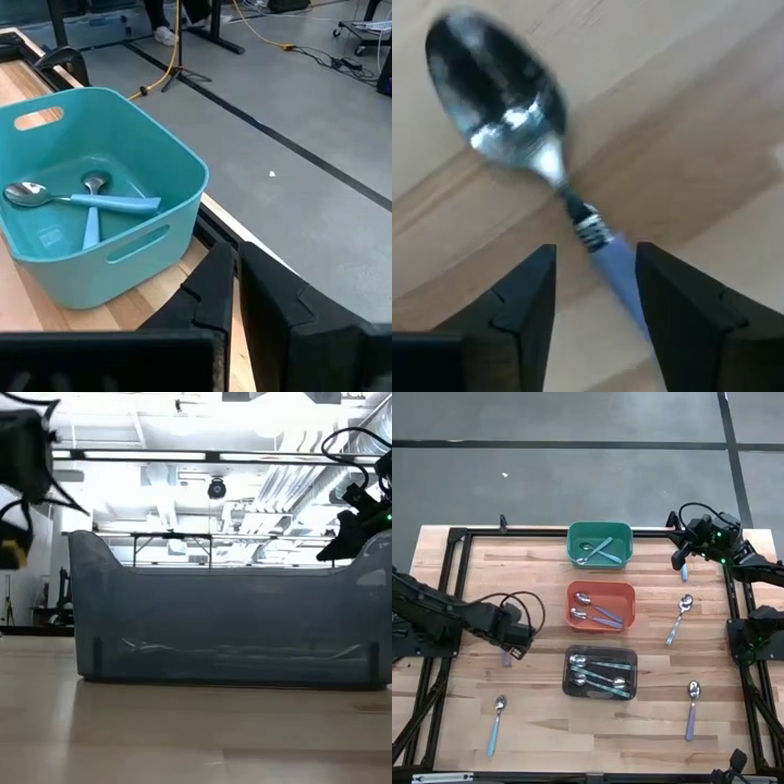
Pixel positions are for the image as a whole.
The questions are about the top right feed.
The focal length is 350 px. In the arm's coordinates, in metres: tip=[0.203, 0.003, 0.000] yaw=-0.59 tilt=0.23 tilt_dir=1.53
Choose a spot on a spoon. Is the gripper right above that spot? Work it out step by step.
Spoon: at (499, 93)
Where the gripper would land: (602, 249)
Error right in the image ≈ -0.032 m
Error up in the image ≈ 0.052 m
Image right, in the arm's axes = (cos(yaw), sin(yaw)) = (cos(-0.59), sin(-0.59)) = (0.831, -0.556)
Image up, in the arm's axes = (-sin(yaw), cos(yaw)) = (0.556, 0.831)
Move = error right × image right + error up × image up = -0.032 × (0.831, -0.556) + 0.052 × (0.556, 0.831) = (0.002, 0.061) m
Goal = tip + move = (0.203, 0.003) + (0.002, 0.061) = (0.205, 0.064) m
Distance to move = √(0.002² + 0.061²) = 0.061 m
Lined up (within 0.02 m)? 0.061 ≥ 0.02, so no
